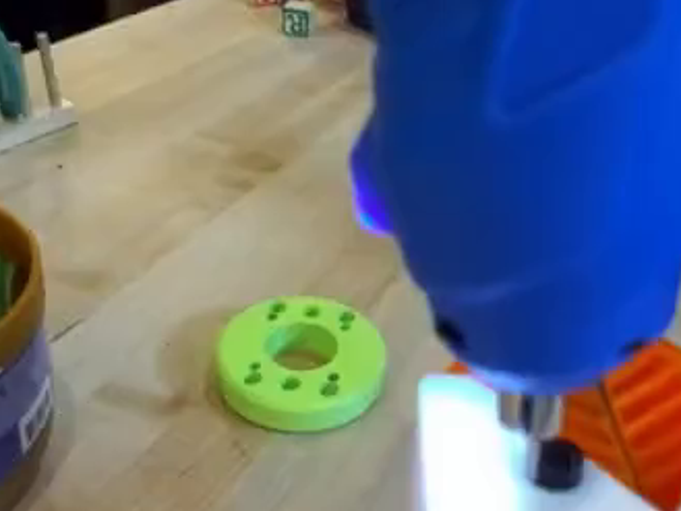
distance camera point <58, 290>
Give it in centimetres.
44.7 cm
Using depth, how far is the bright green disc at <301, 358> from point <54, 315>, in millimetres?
141 mm
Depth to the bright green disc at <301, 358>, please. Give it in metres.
0.406 m
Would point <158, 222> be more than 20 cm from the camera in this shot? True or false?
true
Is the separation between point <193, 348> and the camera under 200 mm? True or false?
false
